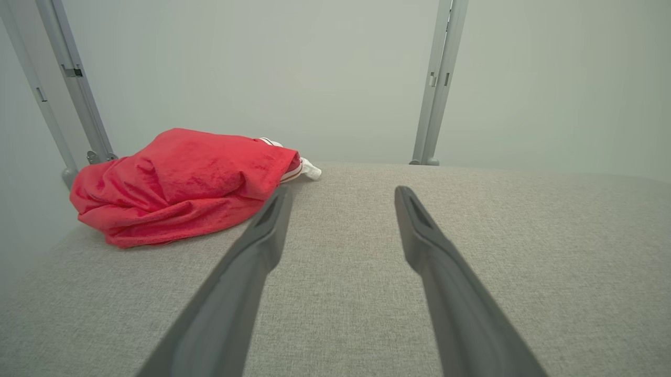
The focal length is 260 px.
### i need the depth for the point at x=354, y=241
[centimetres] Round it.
I'd estimate 28 centimetres.

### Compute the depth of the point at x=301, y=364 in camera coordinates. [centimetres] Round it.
Somewhere near 18 centimetres.

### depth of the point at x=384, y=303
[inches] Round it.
Close to 9 inches.

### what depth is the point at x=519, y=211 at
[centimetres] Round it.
34 centimetres, roughly.

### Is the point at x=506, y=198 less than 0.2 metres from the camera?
No.

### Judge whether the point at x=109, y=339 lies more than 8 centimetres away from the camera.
Yes.

